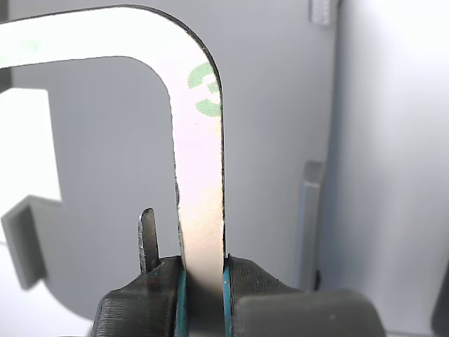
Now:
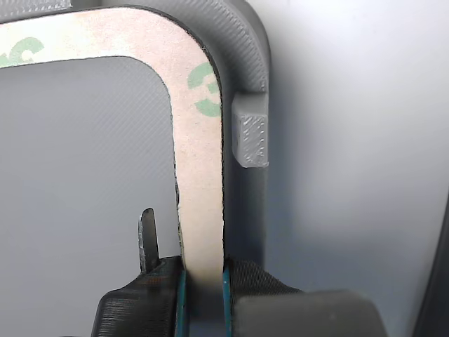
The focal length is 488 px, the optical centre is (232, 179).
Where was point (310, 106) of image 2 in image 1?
[376, 14]
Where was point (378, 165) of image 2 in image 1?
[427, 66]
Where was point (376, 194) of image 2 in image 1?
[426, 91]
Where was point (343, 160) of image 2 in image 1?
[400, 58]
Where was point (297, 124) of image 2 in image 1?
[366, 26]
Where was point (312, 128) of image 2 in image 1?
[377, 30]
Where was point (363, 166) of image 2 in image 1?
[416, 65]
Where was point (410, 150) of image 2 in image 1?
out of view
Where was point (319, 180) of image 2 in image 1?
[381, 72]
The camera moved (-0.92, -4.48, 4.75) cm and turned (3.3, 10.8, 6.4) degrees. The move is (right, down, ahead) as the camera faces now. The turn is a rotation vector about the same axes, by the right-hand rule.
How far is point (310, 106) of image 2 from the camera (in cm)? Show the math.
Match in image 1: (376, 14)
Lens distortion: too large to triangulate
Depth by eye ≈ 17.3 cm
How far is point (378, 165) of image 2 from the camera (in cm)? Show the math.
Match in image 1: (427, 66)
Lens distortion: too large to triangulate
Depth by eye ≈ 18.1 cm
